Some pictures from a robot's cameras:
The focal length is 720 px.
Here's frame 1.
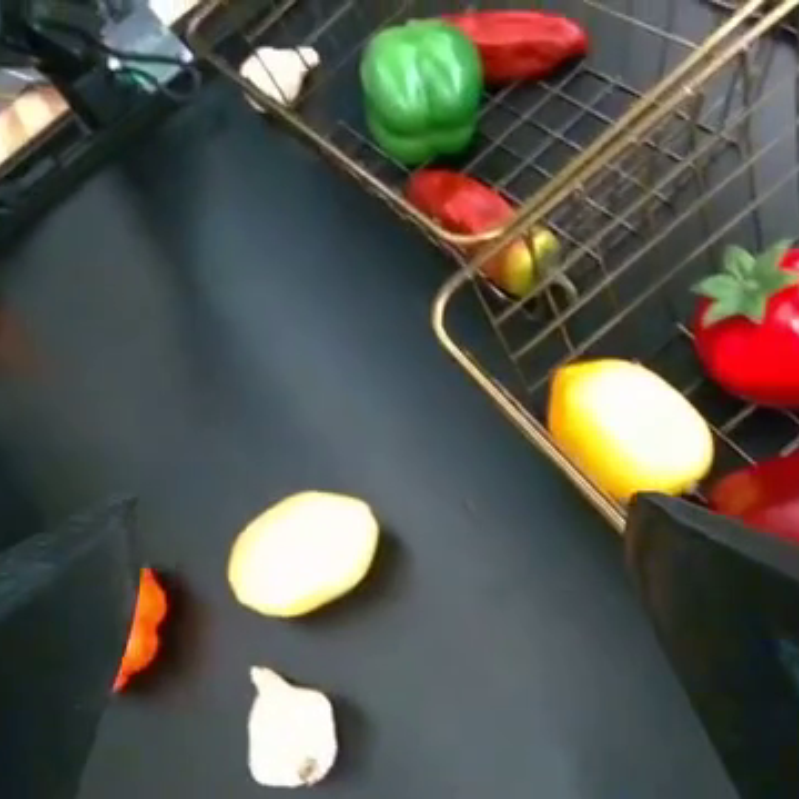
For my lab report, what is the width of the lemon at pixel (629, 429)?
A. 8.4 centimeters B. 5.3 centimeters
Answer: B
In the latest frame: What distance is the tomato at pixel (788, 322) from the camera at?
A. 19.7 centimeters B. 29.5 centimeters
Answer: B
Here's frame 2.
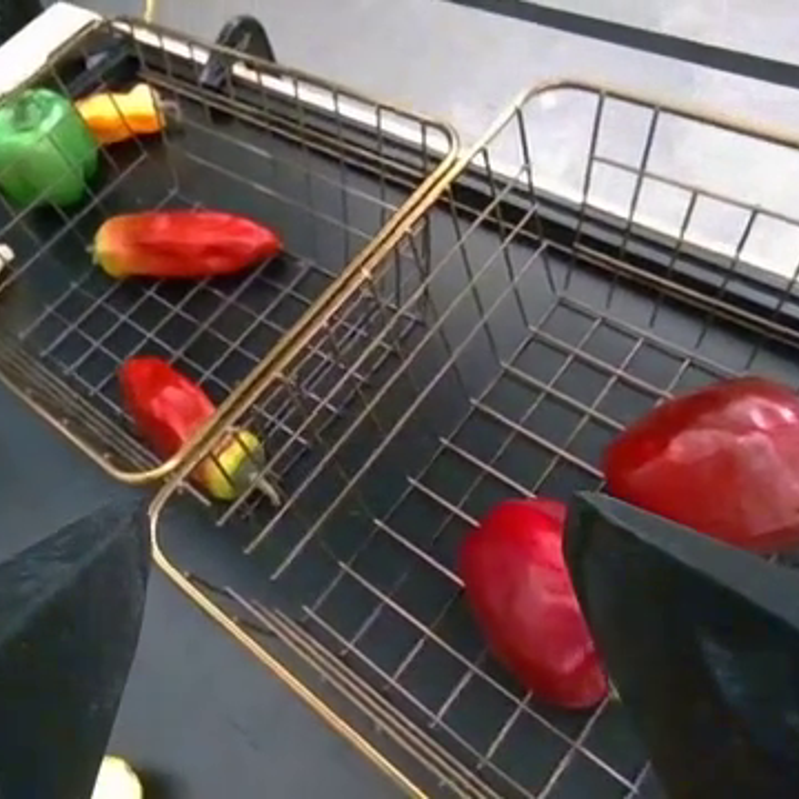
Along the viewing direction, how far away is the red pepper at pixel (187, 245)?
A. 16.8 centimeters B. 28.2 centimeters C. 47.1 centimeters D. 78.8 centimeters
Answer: C
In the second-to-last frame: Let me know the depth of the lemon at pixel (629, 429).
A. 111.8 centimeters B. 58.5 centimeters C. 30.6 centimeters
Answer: C
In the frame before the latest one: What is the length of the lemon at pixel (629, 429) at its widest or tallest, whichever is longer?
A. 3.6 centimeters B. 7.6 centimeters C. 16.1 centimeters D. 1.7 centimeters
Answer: B
